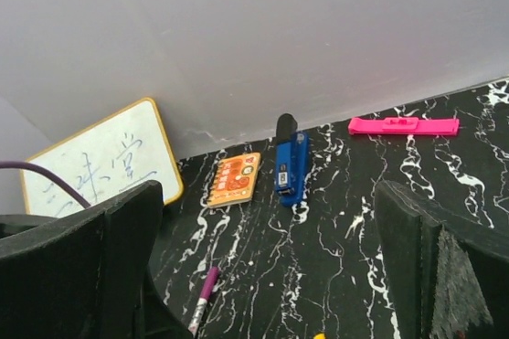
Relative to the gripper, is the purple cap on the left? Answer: Yes.
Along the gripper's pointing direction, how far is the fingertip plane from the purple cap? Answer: Approximately 9.0 cm.
